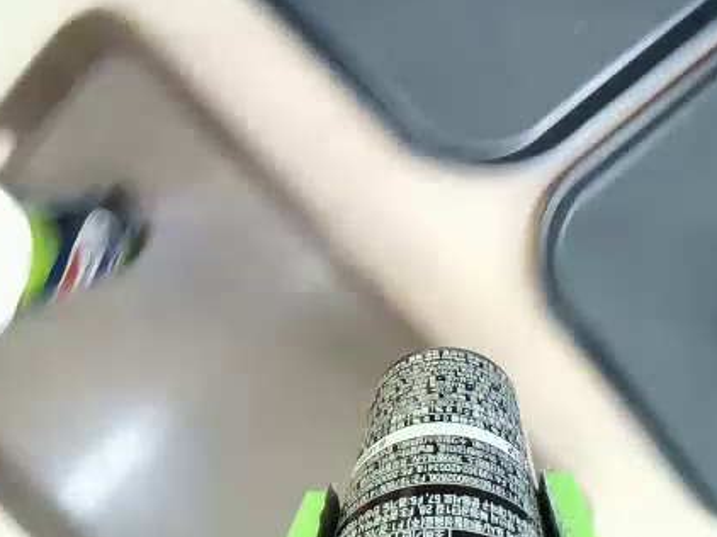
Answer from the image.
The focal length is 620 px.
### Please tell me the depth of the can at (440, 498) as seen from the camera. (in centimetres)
Depth: 11.2 centimetres.

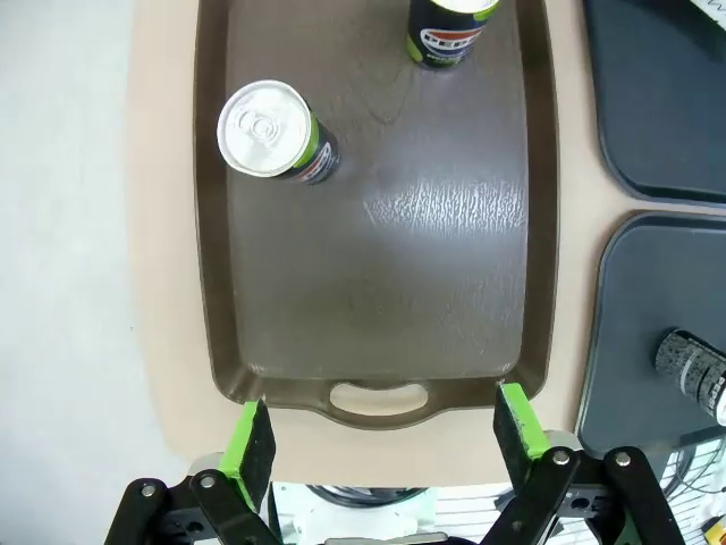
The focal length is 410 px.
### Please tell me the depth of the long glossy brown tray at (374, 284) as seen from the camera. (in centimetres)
Depth: 33.7 centimetres.

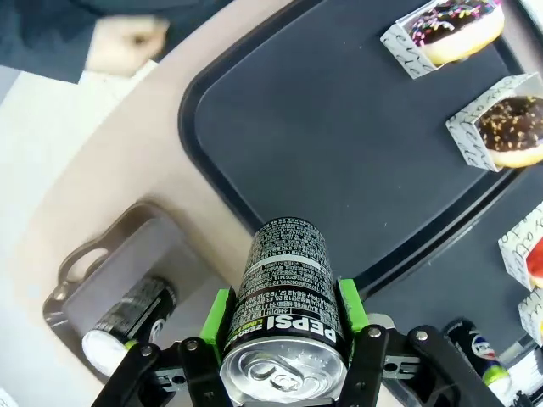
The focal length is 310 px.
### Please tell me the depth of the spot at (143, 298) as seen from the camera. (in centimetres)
Depth: 27.2 centimetres.

